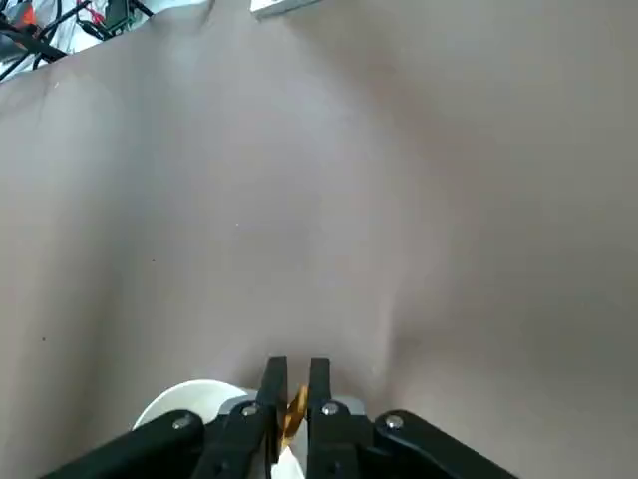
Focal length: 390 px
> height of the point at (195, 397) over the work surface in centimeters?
Its height is 3.0 cm.
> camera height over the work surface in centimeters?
The camera is at 20.0 cm.
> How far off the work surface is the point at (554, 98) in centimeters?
It's 0.0 cm up.
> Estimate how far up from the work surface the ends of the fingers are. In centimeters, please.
The tips are 5.7 cm up.
